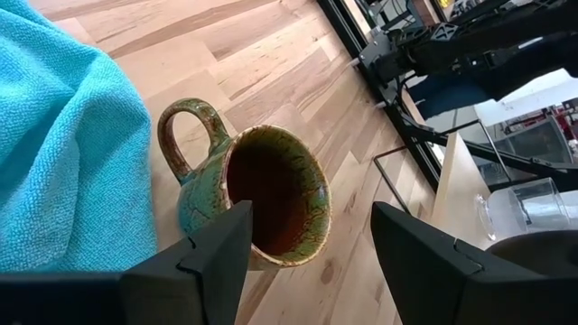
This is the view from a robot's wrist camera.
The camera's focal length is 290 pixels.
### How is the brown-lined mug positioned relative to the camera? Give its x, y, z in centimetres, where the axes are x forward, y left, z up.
(25.9, 2.8, -0.2)

